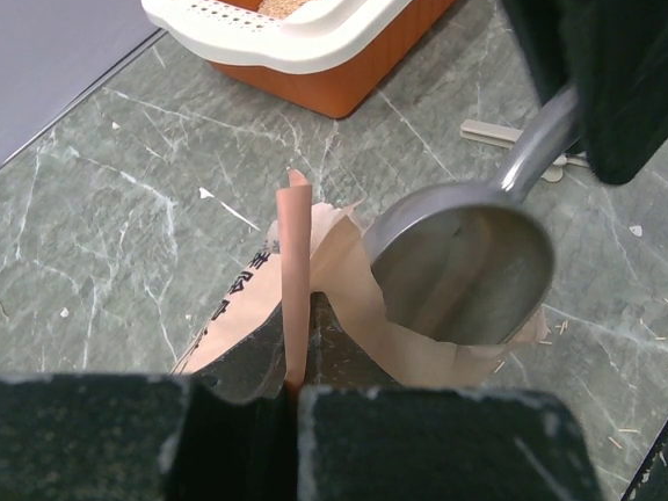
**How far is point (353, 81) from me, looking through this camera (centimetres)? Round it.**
I'd estimate 44 centimetres.

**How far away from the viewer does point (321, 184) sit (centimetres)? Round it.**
Roughly 44 centimetres from the viewpoint.

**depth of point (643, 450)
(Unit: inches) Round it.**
I'd estimate 11 inches.

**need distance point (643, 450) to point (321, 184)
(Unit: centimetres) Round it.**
Estimated: 32 centimetres.

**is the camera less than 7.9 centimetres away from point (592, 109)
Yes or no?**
no

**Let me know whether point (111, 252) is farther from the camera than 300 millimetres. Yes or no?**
yes

